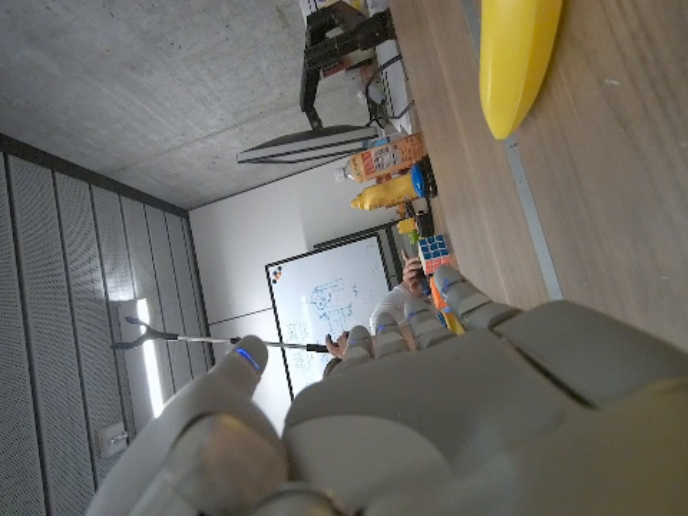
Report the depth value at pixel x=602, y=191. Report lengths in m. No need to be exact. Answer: 0.17 metres
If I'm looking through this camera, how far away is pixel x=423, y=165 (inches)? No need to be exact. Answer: 27 inches
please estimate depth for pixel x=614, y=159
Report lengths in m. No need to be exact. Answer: 0.16 metres
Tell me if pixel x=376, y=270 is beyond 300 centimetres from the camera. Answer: No
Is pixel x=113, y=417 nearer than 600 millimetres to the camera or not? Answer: No
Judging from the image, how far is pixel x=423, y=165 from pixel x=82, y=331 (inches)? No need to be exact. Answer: 65 inches
